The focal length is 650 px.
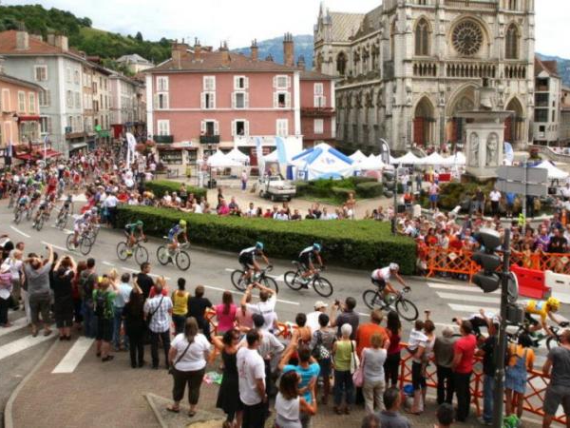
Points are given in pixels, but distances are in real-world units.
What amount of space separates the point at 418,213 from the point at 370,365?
20.1 metres

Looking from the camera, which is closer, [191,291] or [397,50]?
[191,291]

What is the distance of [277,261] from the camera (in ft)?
71.5

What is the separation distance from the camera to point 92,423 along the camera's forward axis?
31.4 ft

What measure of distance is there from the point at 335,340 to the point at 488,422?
2.61 metres

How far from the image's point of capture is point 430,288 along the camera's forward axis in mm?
18822

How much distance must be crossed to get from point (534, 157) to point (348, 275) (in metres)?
35.8

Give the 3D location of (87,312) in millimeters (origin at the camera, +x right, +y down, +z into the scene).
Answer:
(-4044, 2017, 13399)

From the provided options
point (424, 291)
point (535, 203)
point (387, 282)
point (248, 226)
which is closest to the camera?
point (387, 282)

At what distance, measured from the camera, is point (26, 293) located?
565 inches

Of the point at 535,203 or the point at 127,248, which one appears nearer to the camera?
the point at 127,248

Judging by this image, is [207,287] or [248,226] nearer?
[207,287]

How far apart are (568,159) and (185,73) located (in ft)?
117

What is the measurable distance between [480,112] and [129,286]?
23.3 m

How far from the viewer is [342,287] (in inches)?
733

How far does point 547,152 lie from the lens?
2560 inches

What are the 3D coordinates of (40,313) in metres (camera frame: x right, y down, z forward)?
(-5.49, 2.23, 14.64)

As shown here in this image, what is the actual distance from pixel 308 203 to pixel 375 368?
28.0 meters

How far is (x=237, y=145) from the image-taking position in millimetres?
58445

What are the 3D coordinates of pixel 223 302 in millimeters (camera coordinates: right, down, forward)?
(-1051, 1523, 11213)

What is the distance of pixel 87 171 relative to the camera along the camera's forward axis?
50.0 m

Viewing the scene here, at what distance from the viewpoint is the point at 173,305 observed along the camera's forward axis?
12.2 m

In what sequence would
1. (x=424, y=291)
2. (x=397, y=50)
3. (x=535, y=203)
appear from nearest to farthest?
(x=424, y=291), (x=535, y=203), (x=397, y=50)
